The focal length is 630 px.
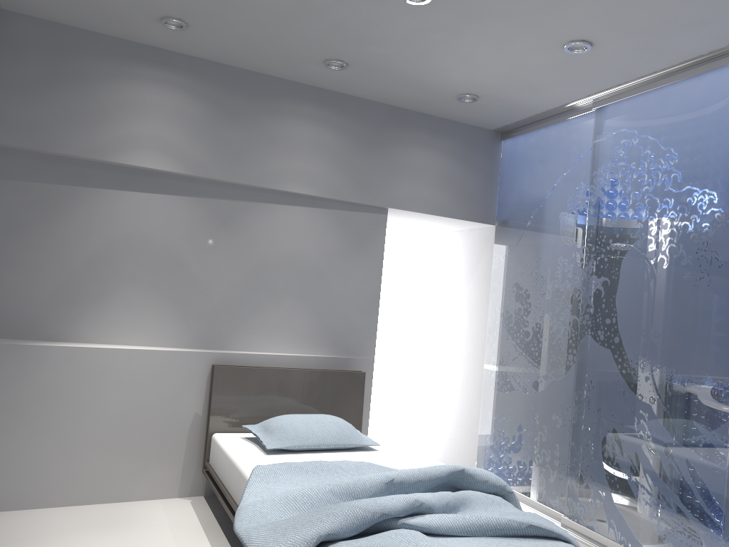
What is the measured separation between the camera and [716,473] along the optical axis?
3071mm

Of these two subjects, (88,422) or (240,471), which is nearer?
(240,471)

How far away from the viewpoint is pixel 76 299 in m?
3.79

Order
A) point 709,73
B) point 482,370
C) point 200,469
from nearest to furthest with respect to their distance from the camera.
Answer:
point 709,73 < point 200,469 < point 482,370

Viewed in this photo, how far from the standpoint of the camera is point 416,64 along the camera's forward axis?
3801 mm

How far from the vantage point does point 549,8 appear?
9.74ft

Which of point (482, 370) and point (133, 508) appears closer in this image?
point (133, 508)

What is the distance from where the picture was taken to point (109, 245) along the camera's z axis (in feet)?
12.7

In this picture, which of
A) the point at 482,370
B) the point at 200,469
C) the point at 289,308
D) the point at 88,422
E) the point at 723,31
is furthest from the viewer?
the point at 482,370

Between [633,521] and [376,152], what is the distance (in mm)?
2852

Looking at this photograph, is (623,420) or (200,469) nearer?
(623,420)

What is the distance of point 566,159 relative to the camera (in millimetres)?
4321

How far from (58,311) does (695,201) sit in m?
3.64

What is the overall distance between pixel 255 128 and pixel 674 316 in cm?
278

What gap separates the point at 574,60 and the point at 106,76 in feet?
8.97

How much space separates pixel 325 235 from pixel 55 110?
184 cm

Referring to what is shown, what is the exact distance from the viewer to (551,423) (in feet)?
13.7

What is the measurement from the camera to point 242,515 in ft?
7.74

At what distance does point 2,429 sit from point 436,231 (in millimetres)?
3692

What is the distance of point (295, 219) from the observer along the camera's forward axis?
435cm

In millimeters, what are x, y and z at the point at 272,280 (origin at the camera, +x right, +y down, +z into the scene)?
(-625, 51, 4278)

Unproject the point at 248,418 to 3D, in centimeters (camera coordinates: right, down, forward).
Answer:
(-73, 91, 397)

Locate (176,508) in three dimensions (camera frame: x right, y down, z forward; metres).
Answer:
(-1.10, 1.37, 3.70)
